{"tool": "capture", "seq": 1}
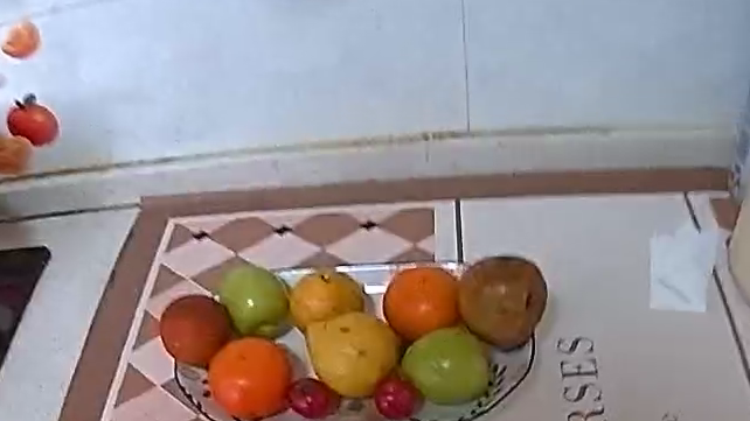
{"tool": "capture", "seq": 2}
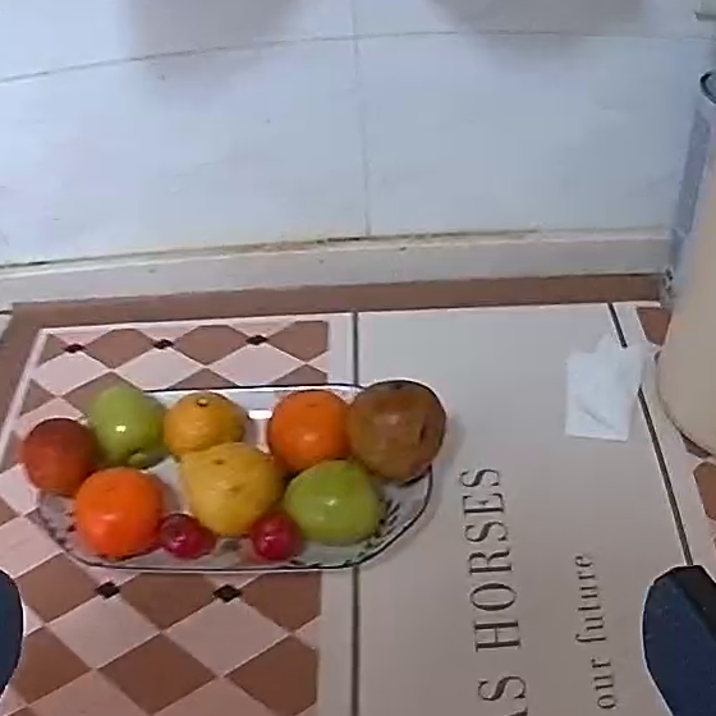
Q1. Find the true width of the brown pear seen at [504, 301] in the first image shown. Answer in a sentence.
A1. I'd put it at 0.063 m.

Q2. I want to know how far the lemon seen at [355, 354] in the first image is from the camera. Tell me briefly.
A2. 0.496 m.

